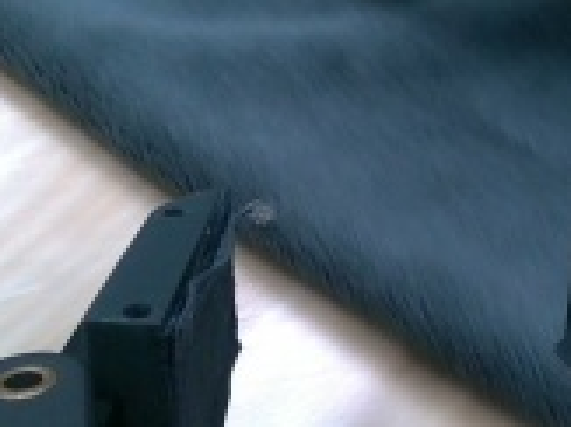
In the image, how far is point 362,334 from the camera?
0.527 ft

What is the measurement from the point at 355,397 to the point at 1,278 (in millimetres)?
81

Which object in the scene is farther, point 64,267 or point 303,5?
point 303,5

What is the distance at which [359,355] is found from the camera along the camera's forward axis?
15.7 cm

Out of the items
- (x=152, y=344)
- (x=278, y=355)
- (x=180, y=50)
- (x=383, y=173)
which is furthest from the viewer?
(x=180, y=50)

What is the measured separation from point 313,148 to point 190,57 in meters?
0.043

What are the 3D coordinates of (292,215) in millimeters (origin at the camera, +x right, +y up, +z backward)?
(2, -1, -171)

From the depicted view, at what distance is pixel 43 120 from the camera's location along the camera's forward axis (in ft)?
0.652

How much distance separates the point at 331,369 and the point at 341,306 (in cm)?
1.5

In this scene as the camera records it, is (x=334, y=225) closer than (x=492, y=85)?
Yes

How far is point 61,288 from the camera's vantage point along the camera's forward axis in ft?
0.546

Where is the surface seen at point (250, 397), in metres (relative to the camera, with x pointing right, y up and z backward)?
(-0.007, -0.037, -0.151)

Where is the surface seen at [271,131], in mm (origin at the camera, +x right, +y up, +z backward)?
(-3, 20, -187)

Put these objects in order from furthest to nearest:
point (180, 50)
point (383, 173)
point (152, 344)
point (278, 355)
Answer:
point (180, 50)
point (383, 173)
point (278, 355)
point (152, 344)

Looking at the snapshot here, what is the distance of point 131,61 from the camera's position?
198mm

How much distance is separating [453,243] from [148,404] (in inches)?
4.18

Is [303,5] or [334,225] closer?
[334,225]

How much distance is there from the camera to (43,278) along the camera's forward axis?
6.62 inches

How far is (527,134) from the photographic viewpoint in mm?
194

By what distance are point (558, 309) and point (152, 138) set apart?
102 millimetres

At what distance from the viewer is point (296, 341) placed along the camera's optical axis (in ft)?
0.522

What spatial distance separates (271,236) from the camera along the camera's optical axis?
0.171 metres

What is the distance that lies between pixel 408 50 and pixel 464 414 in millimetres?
104
